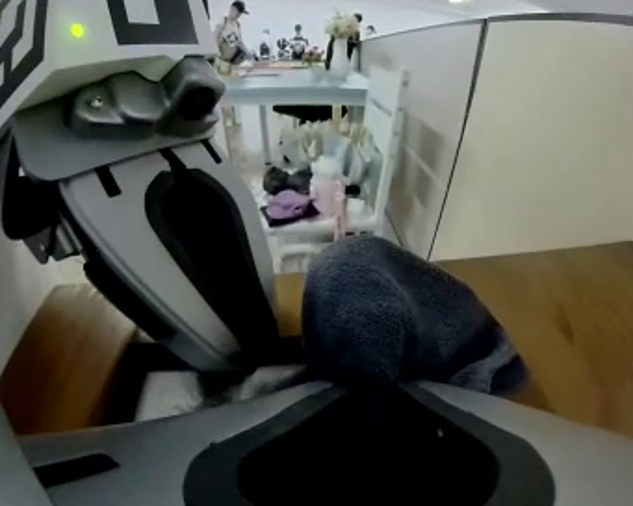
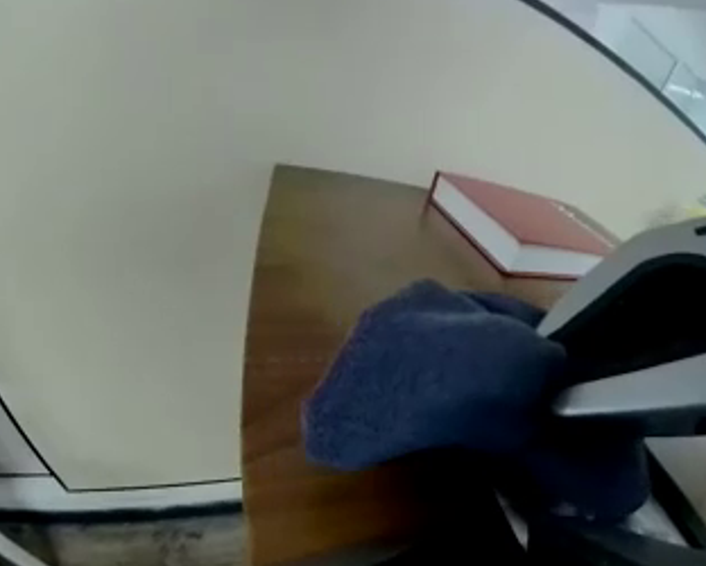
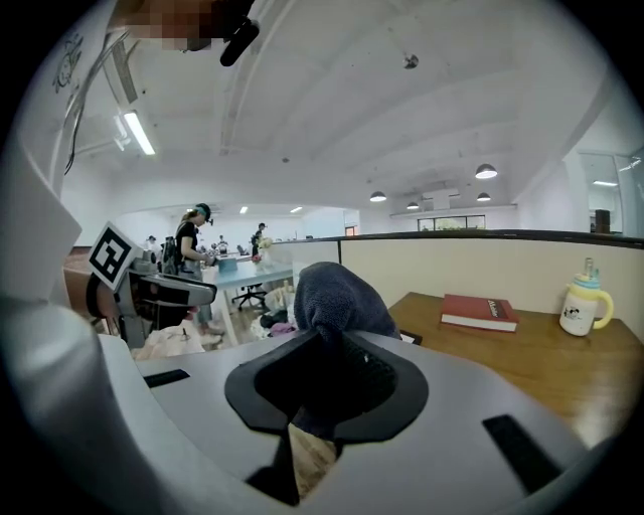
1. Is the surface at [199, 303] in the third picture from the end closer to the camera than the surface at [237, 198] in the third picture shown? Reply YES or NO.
YES
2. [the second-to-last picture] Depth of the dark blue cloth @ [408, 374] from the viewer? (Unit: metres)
0.101 m
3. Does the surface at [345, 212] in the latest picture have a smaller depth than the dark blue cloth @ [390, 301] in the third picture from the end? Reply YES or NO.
NO
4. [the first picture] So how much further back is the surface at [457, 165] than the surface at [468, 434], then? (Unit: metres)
0.586 m
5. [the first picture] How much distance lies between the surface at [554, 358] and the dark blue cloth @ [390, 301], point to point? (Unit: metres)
0.121 m
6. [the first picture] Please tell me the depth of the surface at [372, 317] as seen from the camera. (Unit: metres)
0.108 m
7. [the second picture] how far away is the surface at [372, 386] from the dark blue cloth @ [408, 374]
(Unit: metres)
0.012 m
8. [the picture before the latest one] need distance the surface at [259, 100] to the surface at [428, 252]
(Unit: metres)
0.246 m
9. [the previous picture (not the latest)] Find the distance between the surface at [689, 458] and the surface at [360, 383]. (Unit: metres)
0.202 m
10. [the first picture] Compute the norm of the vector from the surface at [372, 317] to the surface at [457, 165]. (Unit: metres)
0.687 m
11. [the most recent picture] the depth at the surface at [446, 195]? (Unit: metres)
4.384 m
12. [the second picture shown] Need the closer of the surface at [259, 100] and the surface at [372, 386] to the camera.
the surface at [372, 386]
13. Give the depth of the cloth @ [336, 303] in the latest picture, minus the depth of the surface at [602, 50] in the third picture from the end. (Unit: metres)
-0.086 m
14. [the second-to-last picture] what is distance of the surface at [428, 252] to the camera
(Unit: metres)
0.284 m
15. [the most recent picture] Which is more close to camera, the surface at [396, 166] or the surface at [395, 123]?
the surface at [395, 123]
